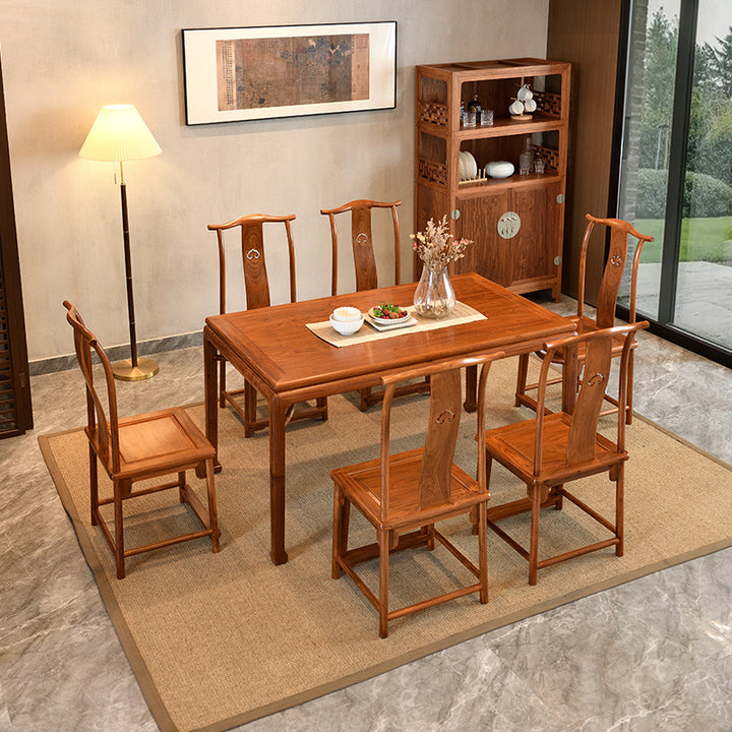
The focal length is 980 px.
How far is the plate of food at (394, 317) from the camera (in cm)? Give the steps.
Edge pixels: (364, 321), (410, 312)
True span ≈ 19.2 cm
Span in the image = sqrt((410 - 364)^2 + (321 - 312)^2) = 47 px
Depth = focal length * true span / span in the image = 980 * 19.2 / 47 = 400.3 cm
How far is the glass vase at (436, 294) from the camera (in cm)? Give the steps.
Edge pixels: (425, 264), (425, 318)
True span ≈ 22.5 cm
Span in the image = 318 - 264 = 54 px
Depth = focal length * true span / span in the image = 980 * 22.5 / 54 = 408.3 cm
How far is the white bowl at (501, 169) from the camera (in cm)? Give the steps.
Edge pixels: (484, 169), (514, 169)
True span ≈ 18.3 cm
Span in the image = 514 - 484 = 30 px
Depth = focal length * true span / span in the image = 980 * 18.3 / 30 = 597.8 cm
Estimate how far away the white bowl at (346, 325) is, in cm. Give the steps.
Edge pixels: (329, 321), (363, 321)
True span ≈ 13.7 cm
Span in the image = 363 - 329 = 34 px
Depth = focal length * true span / span in the image = 980 * 13.7 / 34 = 394.9 cm
